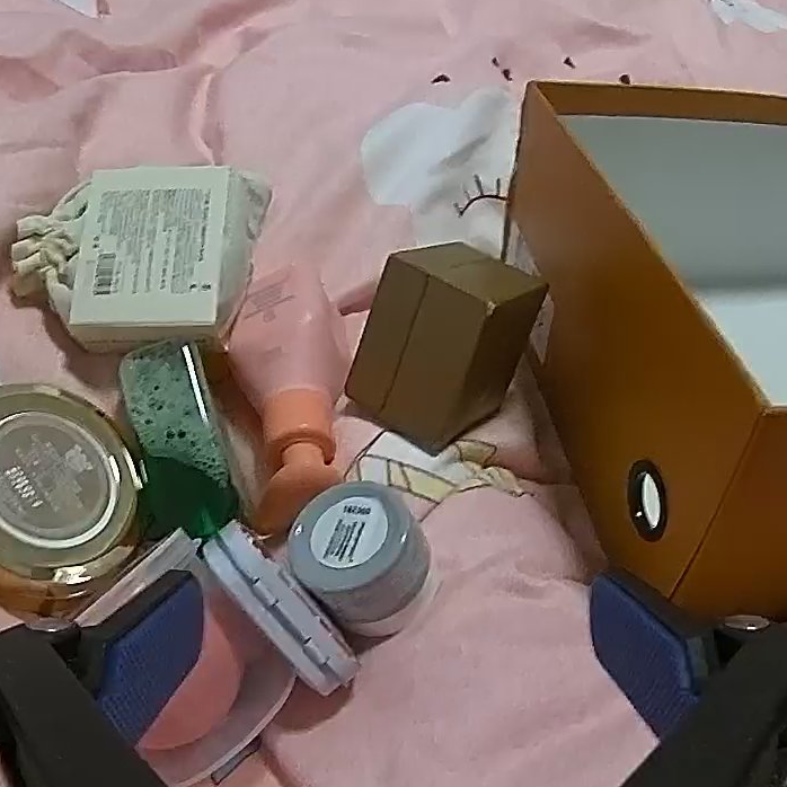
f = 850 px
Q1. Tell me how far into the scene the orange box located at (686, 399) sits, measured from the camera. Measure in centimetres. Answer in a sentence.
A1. From the lens, the orange box located at (686, 399) is about 23.8 centimetres away.

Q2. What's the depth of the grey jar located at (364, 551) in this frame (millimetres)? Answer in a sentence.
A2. The grey jar located at (364, 551) sits 249 millimetres from the camera.

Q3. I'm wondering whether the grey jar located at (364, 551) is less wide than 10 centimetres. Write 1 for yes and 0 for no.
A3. 1

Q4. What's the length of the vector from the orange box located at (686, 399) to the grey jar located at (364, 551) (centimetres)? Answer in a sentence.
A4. In the real scene, the orange box located at (686, 399) and the grey jar located at (364, 551) are separated by 10.6 centimetres, point to point.

